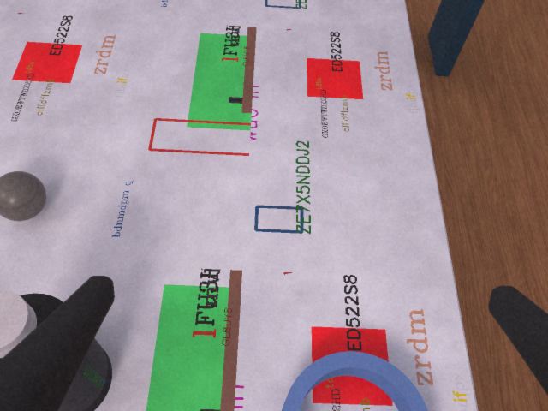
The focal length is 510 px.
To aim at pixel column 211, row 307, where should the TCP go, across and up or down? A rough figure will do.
5 cm left, then 15 cm down
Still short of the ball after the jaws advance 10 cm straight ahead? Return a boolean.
true
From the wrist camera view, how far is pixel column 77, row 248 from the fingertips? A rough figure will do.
33 cm
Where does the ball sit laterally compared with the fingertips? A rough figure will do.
20 cm left
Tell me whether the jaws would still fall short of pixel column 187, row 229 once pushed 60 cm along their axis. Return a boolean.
false
